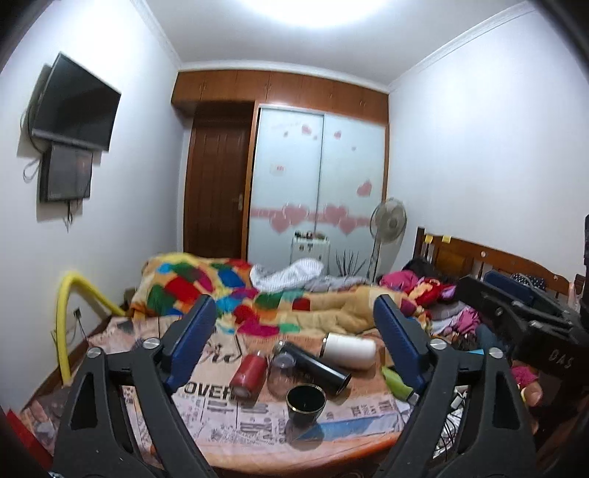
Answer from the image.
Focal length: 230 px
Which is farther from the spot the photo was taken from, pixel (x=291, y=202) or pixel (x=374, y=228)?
pixel (x=291, y=202)
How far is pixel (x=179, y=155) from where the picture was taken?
2.59 m
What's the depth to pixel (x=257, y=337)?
0.76 m
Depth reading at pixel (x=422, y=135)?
1.72 m
